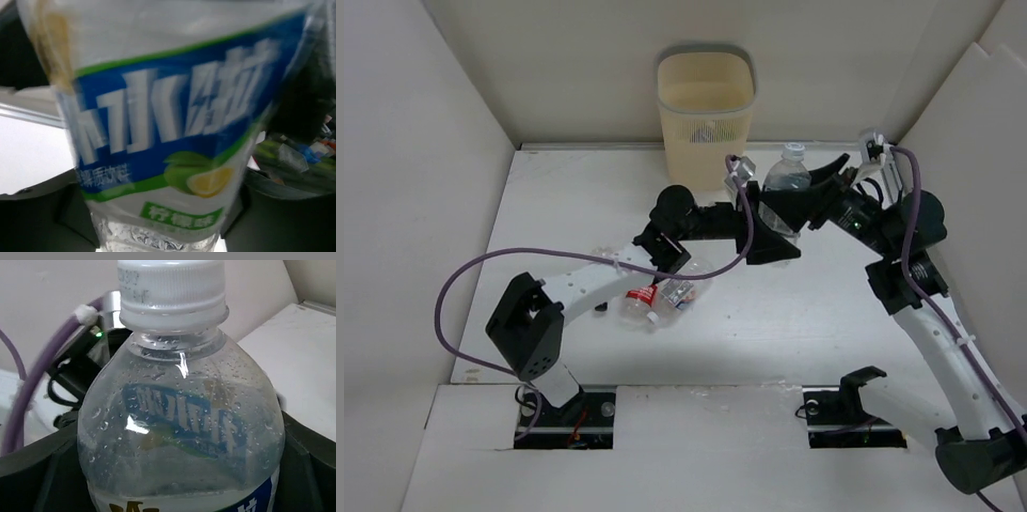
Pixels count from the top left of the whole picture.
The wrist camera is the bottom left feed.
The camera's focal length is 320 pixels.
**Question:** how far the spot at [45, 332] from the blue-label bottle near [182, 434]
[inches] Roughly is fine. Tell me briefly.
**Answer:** The Euclidean distance from the spot at [45, 332] to the blue-label bottle near [182, 434] measures 30 in.

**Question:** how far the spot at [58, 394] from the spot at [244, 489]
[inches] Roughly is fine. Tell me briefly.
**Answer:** The Euclidean distance from the spot at [58, 394] to the spot at [244, 489] measures 11 in.

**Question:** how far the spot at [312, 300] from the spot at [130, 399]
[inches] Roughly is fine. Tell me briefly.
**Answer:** The Euclidean distance from the spot at [312, 300] to the spot at [130, 399] measures 40 in.

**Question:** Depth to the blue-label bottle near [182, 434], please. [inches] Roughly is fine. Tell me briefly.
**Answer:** The camera is separated from the blue-label bottle near [182, 434] by 3 in.

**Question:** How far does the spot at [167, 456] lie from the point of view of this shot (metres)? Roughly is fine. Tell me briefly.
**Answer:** The range from the camera to the spot at [167, 456] is 0.08 m.

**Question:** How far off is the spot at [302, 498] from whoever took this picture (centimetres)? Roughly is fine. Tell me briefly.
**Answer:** The spot at [302, 498] is at a depth of 8 cm.

